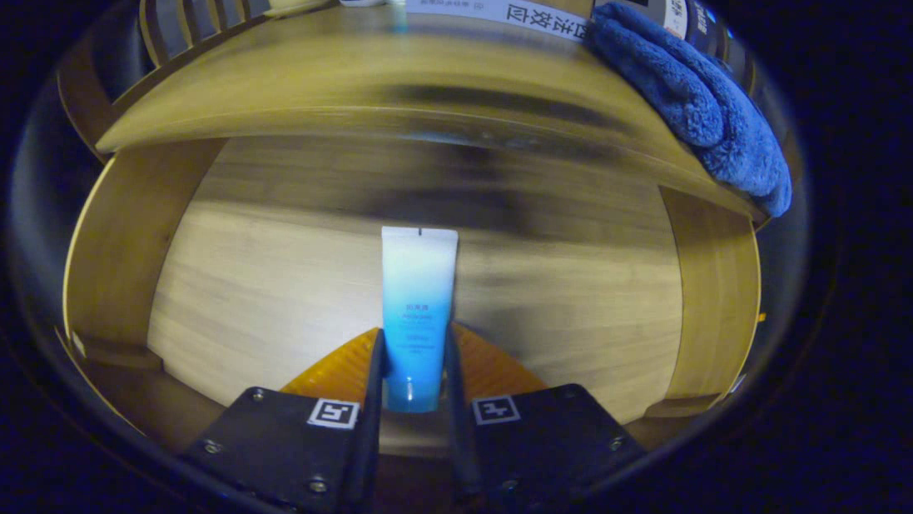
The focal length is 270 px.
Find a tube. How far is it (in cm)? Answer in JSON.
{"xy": [411, 341], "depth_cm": 13.0}
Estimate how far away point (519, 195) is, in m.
0.20
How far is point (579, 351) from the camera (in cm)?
14.5
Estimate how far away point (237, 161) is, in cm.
22.3
